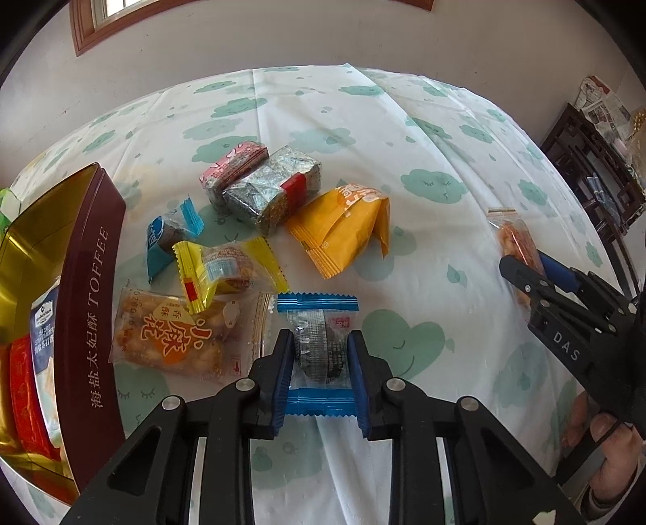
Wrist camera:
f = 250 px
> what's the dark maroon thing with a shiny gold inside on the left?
a toffee box
> From this vantage point, how far off is the cloud-print tablecloth seen at x=424, y=133? Tell me briefly.
Approximately 23.5 cm.
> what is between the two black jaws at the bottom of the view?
a clear wrapped packet with blue ends is between the jaws.
> Is point x=460, y=219 at a shallower depth than point x=365, y=225? Yes or no?
no
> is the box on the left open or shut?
it's open, with some packets showing inside.
> what depth is point x=467, y=304 at
Tell me briefly.
Roughly 14.7 cm from the viewpoint.
> Between point x=389, y=105 and the blue-ended candy seen at x=319, y=347, which is at greater depth? Tell me briefly.
I'd go with point x=389, y=105.
